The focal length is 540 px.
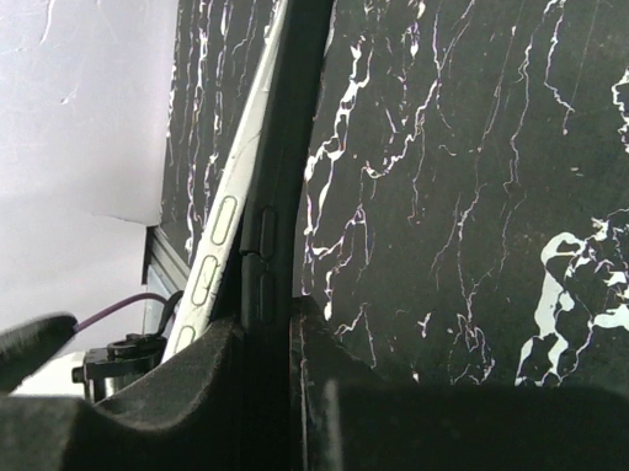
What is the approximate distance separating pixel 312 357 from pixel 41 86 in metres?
0.66

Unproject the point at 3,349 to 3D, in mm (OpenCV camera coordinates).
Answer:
(-80, 29, 133)

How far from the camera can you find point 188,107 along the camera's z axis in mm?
632

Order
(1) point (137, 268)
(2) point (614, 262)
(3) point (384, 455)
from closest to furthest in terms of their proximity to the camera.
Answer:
(3) point (384, 455), (2) point (614, 262), (1) point (137, 268)

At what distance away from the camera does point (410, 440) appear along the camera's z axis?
32 millimetres

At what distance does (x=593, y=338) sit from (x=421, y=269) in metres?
0.11

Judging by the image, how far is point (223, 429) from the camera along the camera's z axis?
8.7 cm

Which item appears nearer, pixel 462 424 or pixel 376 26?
pixel 462 424

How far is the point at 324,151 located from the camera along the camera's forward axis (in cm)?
40.0

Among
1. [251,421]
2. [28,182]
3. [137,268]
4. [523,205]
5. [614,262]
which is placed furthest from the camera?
[137,268]

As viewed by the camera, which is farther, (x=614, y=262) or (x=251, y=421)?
(x=614, y=262)

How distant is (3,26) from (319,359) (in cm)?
66.2

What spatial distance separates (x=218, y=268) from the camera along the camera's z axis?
0.394 feet

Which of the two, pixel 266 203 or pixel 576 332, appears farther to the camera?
pixel 576 332

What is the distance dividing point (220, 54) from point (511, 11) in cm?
35.5

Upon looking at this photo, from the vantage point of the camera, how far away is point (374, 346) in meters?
0.36

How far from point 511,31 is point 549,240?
4.07 inches

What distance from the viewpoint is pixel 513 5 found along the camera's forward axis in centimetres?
26.2

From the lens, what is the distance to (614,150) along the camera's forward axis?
22.4 centimetres

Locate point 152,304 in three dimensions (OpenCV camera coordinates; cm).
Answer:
(-23.8, 10.1, 77.2)

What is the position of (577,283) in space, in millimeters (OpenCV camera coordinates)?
(116, 21, 238)

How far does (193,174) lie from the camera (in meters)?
0.62

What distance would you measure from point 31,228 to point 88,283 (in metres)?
0.11
